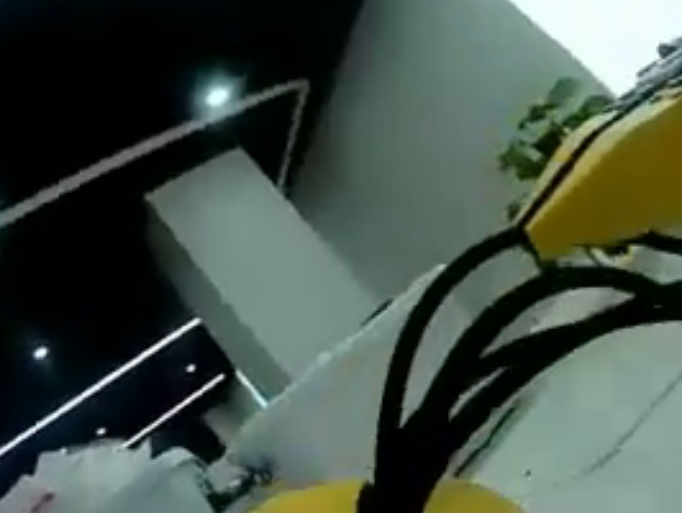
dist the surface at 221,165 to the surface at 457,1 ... 182 cm
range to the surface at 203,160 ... 368 cm
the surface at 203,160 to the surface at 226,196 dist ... 48 cm
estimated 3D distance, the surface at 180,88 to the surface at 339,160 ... 160 cm
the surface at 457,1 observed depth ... 270 cm
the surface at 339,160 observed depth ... 425 cm
